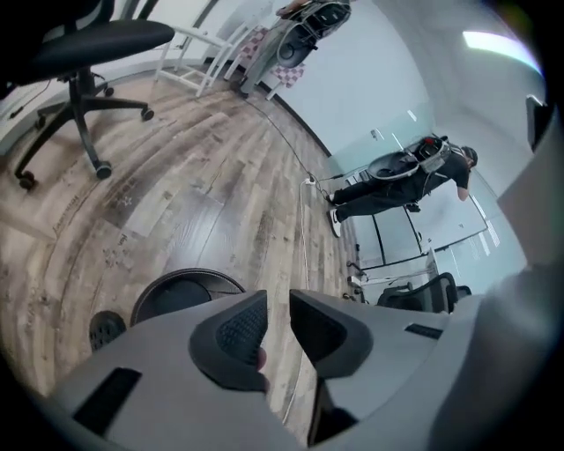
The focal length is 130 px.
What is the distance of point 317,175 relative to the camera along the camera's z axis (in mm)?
1643

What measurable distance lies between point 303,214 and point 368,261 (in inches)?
54.99

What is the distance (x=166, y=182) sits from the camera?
0.428 m

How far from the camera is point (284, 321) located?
60.7 centimetres

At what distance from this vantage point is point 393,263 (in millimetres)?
1191

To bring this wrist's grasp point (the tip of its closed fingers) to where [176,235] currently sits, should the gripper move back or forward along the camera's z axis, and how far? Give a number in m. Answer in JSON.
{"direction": "forward", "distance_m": 0.301}

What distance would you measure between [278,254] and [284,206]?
350 millimetres

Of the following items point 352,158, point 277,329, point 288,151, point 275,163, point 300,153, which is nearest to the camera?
point 277,329

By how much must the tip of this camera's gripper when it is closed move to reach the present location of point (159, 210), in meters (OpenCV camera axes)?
(-0.442, -0.117, 0.277)

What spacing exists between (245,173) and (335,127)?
232.8 centimetres

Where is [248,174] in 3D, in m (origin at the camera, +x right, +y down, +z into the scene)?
(-0.181, -0.322, 0.773)

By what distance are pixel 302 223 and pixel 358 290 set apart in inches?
44.45

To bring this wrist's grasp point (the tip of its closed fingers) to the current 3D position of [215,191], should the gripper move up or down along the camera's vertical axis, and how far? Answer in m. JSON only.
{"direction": "up", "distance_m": 0.222}

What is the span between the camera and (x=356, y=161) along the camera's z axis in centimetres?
225.0

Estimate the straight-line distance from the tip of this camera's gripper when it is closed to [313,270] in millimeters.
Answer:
880

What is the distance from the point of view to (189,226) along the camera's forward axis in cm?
45.6

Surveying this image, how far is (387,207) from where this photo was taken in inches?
38.98

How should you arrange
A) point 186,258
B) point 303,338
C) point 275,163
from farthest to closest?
point 275,163 → point 186,258 → point 303,338

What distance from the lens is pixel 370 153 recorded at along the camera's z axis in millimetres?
2011

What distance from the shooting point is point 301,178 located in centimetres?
127.1

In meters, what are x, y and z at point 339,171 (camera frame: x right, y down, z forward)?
(1.281, -1.178, 2.527)

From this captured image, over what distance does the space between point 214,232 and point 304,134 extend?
91.49 inches

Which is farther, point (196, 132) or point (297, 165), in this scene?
point (297, 165)

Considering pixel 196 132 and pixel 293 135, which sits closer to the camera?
pixel 196 132

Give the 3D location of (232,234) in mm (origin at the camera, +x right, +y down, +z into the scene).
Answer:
(-206, 33, 575)

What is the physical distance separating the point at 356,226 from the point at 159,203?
2.470 m

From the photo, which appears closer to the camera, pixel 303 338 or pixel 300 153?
pixel 303 338
